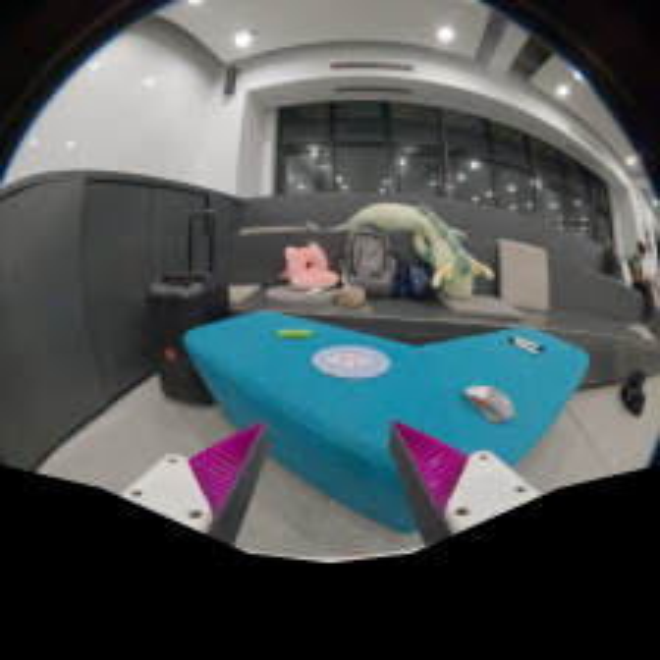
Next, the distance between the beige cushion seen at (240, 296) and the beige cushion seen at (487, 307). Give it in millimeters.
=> About 1361 millimeters
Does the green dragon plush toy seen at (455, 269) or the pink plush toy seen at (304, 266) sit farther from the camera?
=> The pink plush toy
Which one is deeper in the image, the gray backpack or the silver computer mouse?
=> The gray backpack
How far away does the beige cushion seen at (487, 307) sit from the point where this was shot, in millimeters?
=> About 1207 millimeters
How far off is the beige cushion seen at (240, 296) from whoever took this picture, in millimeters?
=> About 1366 millimeters
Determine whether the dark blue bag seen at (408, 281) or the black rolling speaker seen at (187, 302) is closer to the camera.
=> The black rolling speaker
